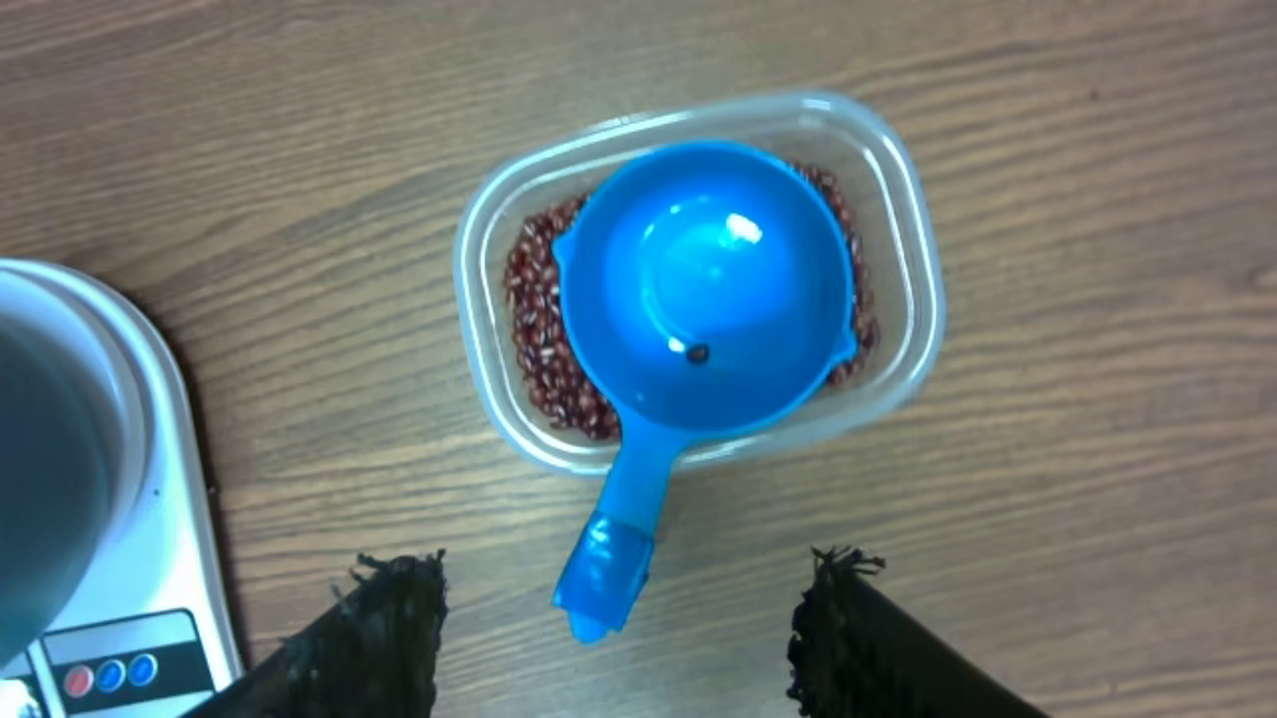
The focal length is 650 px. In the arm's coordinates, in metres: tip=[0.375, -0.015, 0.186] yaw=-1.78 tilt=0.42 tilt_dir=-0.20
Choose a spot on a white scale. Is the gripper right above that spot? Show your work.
White scale: pixel (130, 659)
Going straight down, the gripper lands at: (636, 462)
Gap right in the picture: about -0.217 m
Gap up in the picture: about -0.099 m
Picture right, in the arm's axes = (cos(yaw), sin(yaw)) = (cos(-1.78), sin(-1.78)) = (-0.208, -0.978)
Picture up, in the arm's axes = (-sin(yaw), cos(yaw)) = (0.978, -0.208)
Move = gap right * picture right + gap up * picture up = -0.217 * (-0.208, -0.978) + (-0.099) * (0.978, -0.208) = (-0.052, 0.233) m
New position = tip + move = (0.375, -0.015) + (-0.052, 0.233) = (0.323, 0.218) m
Length of the move = sqrt((-0.052)^2 + 0.233^2) = 0.239 m
Lined up (within 0.02 m)? 0.239 >= 0.02, so no
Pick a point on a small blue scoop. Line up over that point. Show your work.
Small blue scoop: pixel (707, 298)
Going straight down, the gripper lands at: (636, 462)
Gap right in the picture: about 0.024 m
Gap up in the picture: about 0.054 m
Picture right, in the arm's axes = (cos(yaw), sin(yaw)) = (cos(-1.78), sin(-1.78)) = (-0.208, -0.978)
Picture up, in the arm's axes = (-sin(yaw), cos(yaw)) = (0.978, -0.208)
Move = gap right * picture right + gap up * picture up = 0.024 * (-0.208, -0.978) + 0.054 * (0.978, -0.208) = (0.048, -0.035) m
New position = tip + move = (0.375, -0.015) + (0.048, -0.035) = (0.423, -0.050) m
Length of the move = sqrt(0.048^2 + (-0.035)^2) = 0.059 m
Lined up to begin with (within 0.02 m)? 0.059 >= 0.02, so no
